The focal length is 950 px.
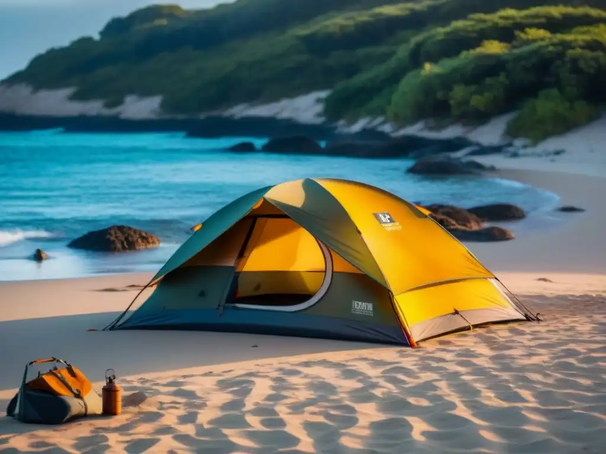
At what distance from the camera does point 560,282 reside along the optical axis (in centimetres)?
1161

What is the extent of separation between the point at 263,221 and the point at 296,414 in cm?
380

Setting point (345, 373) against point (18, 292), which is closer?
point (345, 373)

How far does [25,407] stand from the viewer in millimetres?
5293

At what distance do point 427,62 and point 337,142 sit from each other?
1483 cm

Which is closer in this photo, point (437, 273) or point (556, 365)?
point (556, 365)

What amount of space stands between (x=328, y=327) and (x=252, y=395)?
2157 millimetres

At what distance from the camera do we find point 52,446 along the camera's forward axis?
4855 mm

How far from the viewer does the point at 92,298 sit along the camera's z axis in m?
10.7

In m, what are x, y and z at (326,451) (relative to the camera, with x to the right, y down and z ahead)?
(0.12, 1.13, 4.77)

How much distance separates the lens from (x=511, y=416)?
17.4 ft

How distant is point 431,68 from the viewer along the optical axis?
205 ft

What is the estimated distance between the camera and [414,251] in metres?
8.20

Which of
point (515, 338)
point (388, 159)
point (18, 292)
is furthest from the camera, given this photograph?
point (388, 159)

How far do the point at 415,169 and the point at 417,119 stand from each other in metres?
20.5

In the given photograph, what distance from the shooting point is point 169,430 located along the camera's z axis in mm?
5133

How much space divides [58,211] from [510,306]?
29.8 meters

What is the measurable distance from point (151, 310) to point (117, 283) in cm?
368

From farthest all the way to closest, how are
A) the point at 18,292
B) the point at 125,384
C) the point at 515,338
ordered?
the point at 18,292 → the point at 515,338 → the point at 125,384

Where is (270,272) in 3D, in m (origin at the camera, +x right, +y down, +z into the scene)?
(-0.32, 0.45, 9.27)

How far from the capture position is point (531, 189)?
29.6 metres

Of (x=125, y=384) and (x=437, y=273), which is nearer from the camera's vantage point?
(x=125, y=384)

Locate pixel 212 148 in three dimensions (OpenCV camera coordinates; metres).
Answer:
(-7.30, -6.30, 76.00)
